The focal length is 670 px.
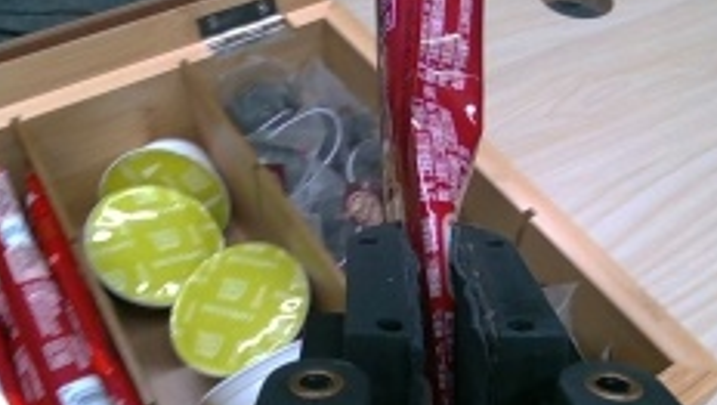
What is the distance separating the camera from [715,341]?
0.285 m

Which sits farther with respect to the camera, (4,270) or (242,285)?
(242,285)

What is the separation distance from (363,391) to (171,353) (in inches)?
8.70

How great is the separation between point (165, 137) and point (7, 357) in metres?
0.126

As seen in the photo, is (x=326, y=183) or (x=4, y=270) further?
(x=326, y=183)

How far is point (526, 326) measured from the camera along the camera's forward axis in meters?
0.080

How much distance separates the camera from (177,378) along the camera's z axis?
26.6 cm

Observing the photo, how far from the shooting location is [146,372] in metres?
0.266

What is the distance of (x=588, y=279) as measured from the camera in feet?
0.710

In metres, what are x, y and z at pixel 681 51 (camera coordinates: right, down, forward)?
(0.205, -0.096, 0.428)

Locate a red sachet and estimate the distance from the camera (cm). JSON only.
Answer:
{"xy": [424, 63], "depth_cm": 11.1}

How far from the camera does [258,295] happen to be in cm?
24.1

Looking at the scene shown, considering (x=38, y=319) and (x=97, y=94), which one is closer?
(x=38, y=319)

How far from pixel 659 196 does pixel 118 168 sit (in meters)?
0.262

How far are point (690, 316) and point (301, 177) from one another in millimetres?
184

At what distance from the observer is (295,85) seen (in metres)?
0.301

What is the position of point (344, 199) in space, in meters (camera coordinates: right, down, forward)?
(-0.005, -0.001, 0.252)

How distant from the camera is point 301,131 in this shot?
10.90 inches
